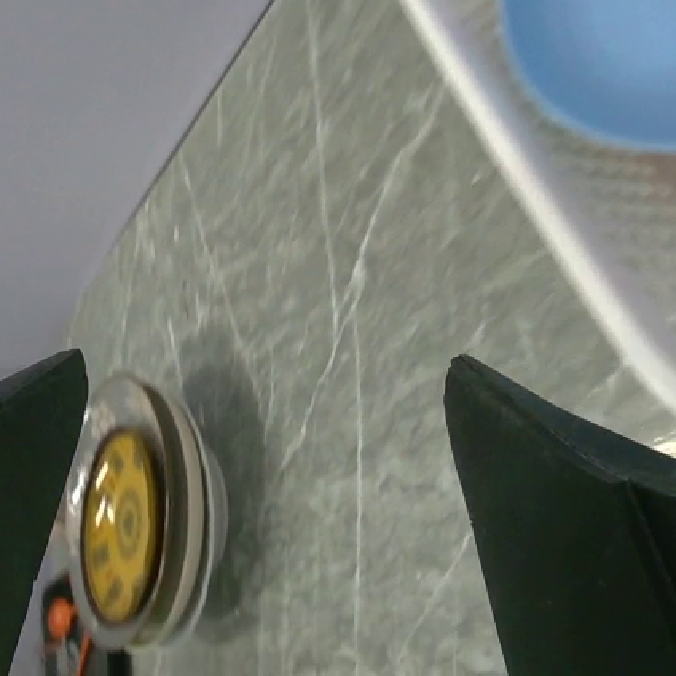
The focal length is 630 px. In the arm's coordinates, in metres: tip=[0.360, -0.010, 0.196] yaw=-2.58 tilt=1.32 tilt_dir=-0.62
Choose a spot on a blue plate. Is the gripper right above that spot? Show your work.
Blue plate: at (641, 18)
Spot straight below the gripper: (659, 397)
Offset right in the image ≈ 0.037 m, after correcting for the viewing angle (in raw pixels, the point is left of the landing spot)
Offset up in the image ≈ 0.129 m
Image right, in the arm's axes = (cos(yaw), sin(yaw)) = (cos(-2.58), sin(-2.58)) = (-0.846, -0.533)
Image up, in the arm's axes = (-sin(yaw), cos(yaw)) = (0.533, -0.846)
Move = offset right × image right + offset up × image up = 0.037 × (-0.846, -0.533) + 0.129 × (0.533, -0.846) = (0.037, -0.129) m
Goal = tip + move = (0.360, -0.010) + (0.037, -0.129) = (0.397, -0.139) m
Length of the move = √(0.037² + (-0.129)²) = 0.134 m
Lined up (within 0.02 m)? 0.134 ≥ 0.02, so no
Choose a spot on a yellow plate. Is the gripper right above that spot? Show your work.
Yellow plate: at (123, 499)
Spot straight below the gripper: (659, 397)
Offset right in the image ≈ -0.393 m
Offset up in the image ≈ -0.063 m
Image right, in the arm's axes = (cos(yaw), sin(yaw)) = (cos(-2.58), sin(-2.58)) = (-0.846, -0.533)
Image up, in the arm's axes = (-sin(yaw), cos(yaw)) = (0.533, -0.846)
Move = offset right × image right + offset up × image up = -0.393 × (-0.846, -0.533) + (-0.063) × (0.533, -0.846) = (0.299, 0.263) m
Goal = tip + move = (0.360, -0.010) + (0.299, 0.263) = (0.659, 0.253) m
Length of the move = √(0.299² + 0.263²) = 0.398 m
Lined up (within 0.02 m)? 0.398 ≥ 0.02, so no
